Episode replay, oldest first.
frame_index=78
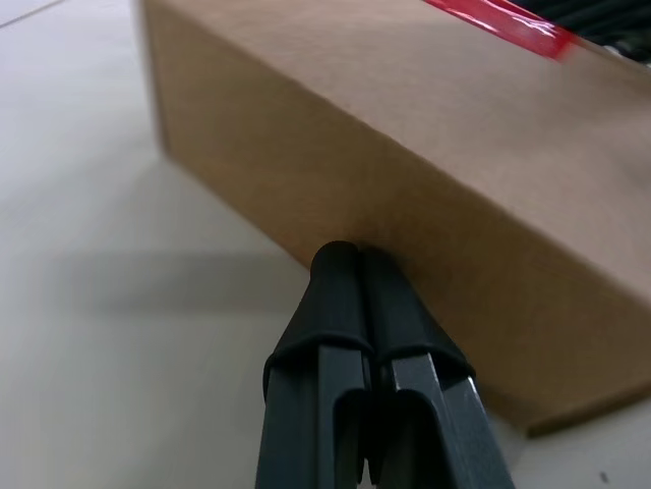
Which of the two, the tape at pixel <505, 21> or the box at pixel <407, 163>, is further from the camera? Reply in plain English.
The tape is farther.
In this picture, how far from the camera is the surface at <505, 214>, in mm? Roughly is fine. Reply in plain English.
Around 71 millimetres.
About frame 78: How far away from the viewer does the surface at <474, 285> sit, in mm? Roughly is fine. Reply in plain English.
Approximately 83 millimetres.
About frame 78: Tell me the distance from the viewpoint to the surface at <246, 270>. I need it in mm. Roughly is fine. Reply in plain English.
Depth: 117 millimetres.
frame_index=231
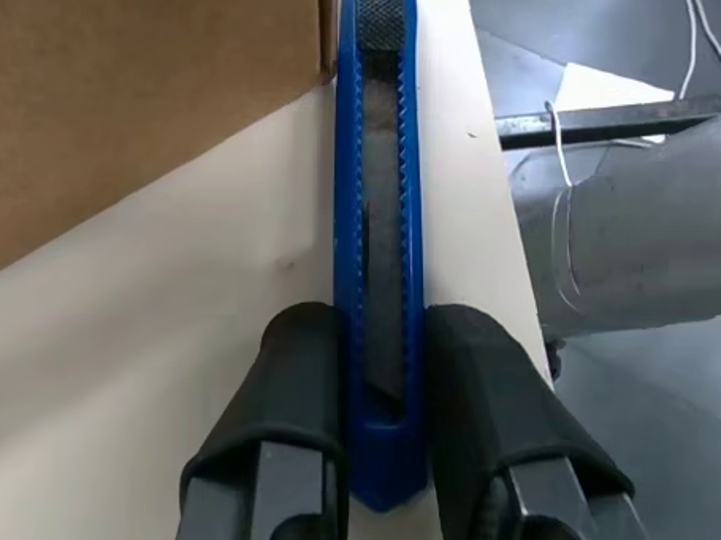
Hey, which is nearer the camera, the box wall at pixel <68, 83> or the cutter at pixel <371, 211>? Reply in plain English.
That's the box wall.
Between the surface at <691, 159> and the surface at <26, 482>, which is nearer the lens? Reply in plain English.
The surface at <26, 482> is closest.
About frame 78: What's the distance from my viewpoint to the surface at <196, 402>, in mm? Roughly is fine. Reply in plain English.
97 millimetres, roughly.
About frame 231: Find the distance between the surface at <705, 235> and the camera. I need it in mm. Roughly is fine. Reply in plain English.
Looks like 267 millimetres.
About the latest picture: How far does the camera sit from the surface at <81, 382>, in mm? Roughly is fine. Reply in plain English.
Its depth is about 102 millimetres.
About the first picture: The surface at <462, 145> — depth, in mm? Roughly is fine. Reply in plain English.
It's 82 millimetres away.
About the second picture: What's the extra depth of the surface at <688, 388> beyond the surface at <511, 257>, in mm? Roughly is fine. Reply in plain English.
Roughly 694 millimetres.
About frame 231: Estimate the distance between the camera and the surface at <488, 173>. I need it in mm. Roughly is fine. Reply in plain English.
The surface at <488, 173> sits about 125 millimetres away.
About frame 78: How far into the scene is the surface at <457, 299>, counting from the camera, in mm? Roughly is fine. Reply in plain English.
The depth is 88 millimetres.
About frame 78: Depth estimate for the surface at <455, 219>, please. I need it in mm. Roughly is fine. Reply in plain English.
Its depth is about 77 millimetres.
